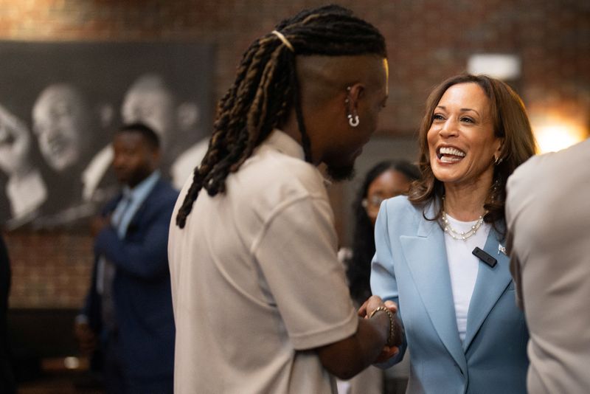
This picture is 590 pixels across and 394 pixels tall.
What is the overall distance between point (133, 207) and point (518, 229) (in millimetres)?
2669

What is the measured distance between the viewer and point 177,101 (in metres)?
6.72

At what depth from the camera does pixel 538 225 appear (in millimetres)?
1414

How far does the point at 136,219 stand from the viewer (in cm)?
371

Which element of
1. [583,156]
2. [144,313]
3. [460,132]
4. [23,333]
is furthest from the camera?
[23,333]

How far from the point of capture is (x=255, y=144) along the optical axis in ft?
5.16

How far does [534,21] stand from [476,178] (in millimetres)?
5232

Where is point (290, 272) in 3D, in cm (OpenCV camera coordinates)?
(-1, 15, 144)

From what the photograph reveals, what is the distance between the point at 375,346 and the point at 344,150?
427 mm

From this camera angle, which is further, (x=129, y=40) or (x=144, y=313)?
(x=129, y=40)

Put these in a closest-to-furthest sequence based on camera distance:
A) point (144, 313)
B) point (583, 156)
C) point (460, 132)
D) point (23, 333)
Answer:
point (583, 156) → point (460, 132) → point (144, 313) → point (23, 333)

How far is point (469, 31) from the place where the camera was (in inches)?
273

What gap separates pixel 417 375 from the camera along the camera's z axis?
2.12 metres

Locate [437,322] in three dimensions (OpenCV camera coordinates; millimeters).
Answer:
(399, 352, 2057)

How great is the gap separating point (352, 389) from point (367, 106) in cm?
160

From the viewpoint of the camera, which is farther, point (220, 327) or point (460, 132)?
point (460, 132)

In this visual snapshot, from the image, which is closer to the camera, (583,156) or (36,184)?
(583,156)

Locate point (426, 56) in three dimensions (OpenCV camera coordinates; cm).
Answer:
(124, -133, 694)

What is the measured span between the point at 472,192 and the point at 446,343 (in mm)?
499

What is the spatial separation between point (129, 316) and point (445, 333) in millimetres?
1959

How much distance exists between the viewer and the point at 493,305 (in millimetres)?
2047

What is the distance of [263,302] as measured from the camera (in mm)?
1499

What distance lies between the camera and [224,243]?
149cm
